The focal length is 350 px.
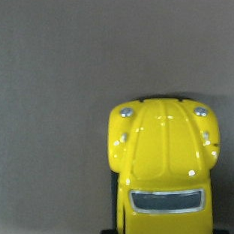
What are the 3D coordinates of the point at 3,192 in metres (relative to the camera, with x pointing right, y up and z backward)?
(-0.057, -0.038, -0.179)

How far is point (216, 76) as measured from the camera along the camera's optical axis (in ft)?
0.544

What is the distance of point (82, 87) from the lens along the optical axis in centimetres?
17.0

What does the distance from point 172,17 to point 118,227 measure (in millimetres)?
98

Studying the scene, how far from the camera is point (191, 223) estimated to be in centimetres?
13.4

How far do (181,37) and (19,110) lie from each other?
8.5 cm

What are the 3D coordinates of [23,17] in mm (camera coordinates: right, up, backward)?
(-44, 47, -167)

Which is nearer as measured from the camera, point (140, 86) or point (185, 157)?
point (185, 157)

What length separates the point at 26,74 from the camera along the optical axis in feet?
0.559

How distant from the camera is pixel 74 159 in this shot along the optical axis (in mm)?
175

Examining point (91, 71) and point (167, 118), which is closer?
point (167, 118)

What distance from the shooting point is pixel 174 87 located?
16.8 cm

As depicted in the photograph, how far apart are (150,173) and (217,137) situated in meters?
0.033

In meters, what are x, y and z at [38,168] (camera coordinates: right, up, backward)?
(-0.039, -0.026, -0.176)

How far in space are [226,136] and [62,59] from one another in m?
0.088

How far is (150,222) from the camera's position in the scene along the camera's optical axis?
134mm

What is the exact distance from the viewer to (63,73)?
169 mm

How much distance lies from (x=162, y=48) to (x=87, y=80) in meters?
0.040

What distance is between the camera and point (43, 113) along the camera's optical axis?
6.79 inches

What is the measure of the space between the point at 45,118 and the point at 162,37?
6.9 centimetres

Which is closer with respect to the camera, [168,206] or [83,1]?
[168,206]
